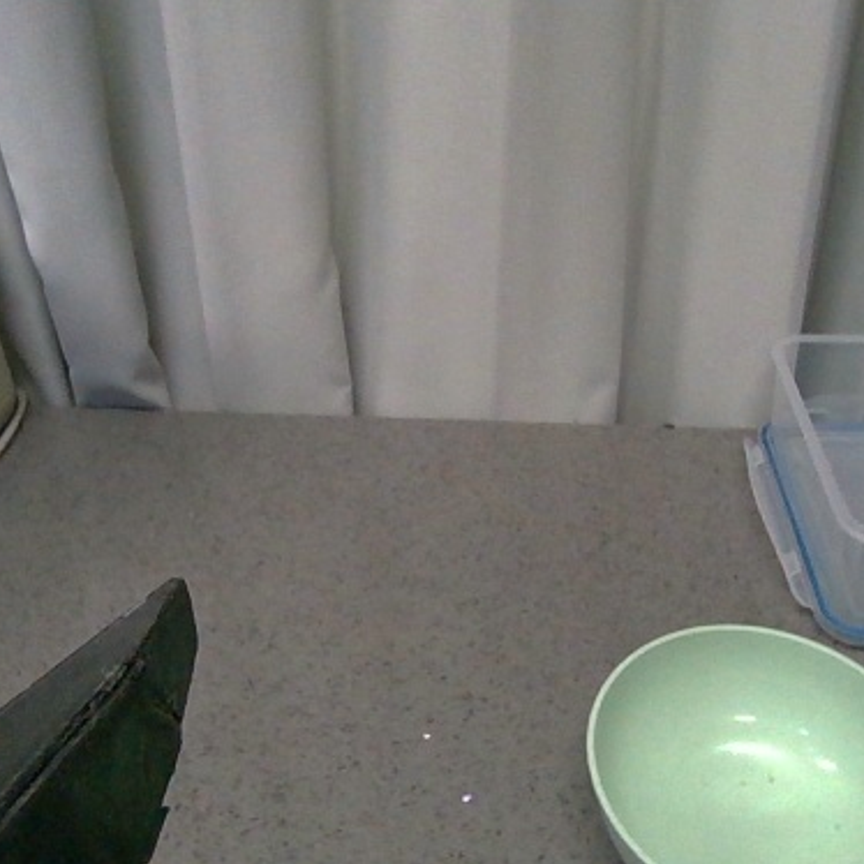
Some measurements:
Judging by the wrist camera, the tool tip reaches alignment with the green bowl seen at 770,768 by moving down.
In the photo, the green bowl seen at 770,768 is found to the right of the gripper.
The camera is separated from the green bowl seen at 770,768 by 40.8cm.
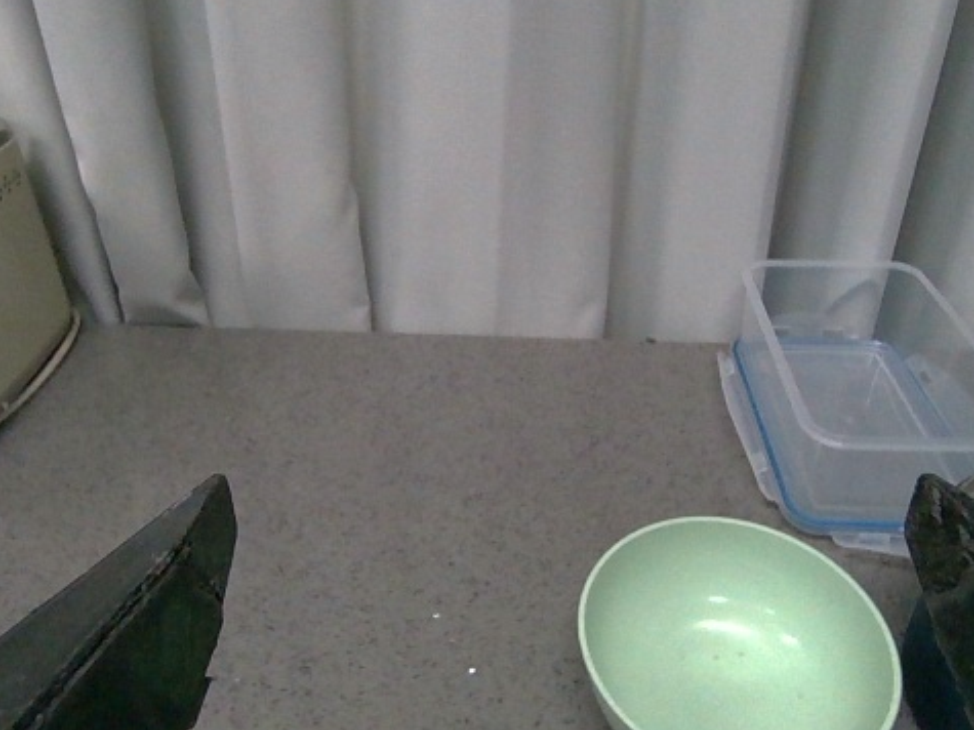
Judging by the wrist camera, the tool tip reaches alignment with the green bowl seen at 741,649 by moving down.
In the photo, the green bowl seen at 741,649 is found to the right of the gripper.
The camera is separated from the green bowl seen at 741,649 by 40.6cm.
